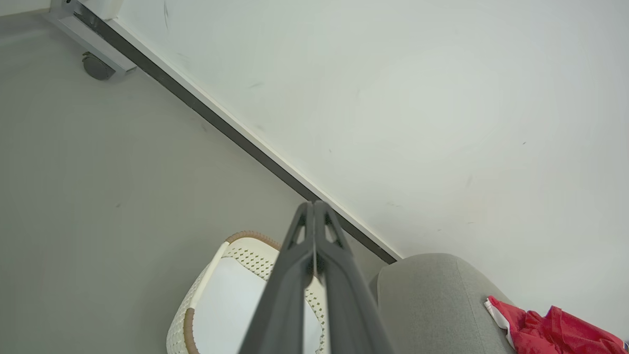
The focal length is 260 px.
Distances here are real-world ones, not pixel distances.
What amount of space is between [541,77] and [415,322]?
2.074 feet

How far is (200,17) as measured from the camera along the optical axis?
2.022 feet

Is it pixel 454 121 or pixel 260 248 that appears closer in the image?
pixel 260 248

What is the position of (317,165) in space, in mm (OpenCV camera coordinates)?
(10, -35, 815)

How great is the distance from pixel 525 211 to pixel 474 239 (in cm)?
18.0

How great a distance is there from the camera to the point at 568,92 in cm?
59.8

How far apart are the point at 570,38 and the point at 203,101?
887 millimetres

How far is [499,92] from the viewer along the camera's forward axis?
0.62 m

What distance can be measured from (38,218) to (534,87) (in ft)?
3.36

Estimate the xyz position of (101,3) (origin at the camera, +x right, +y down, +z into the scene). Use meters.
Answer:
(-0.503, -0.410, 0.580)

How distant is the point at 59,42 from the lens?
0.57 meters

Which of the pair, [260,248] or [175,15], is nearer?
[260,248]

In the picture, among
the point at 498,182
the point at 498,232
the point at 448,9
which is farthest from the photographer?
the point at 498,232

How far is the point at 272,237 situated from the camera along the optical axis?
0.69 meters

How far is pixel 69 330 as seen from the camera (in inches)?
13.11

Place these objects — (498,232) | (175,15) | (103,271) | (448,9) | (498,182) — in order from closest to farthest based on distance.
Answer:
(103,271), (448,9), (175,15), (498,182), (498,232)

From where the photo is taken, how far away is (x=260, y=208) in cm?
72.6

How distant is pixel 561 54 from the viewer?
1.831 feet

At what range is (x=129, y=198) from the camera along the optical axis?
1.620 ft

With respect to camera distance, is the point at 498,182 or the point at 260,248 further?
the point at 498,182

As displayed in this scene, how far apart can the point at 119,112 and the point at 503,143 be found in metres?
0.97

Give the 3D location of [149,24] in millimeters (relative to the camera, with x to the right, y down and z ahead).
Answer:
(-419, -389, 638)

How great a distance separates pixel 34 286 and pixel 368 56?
74.9 cm
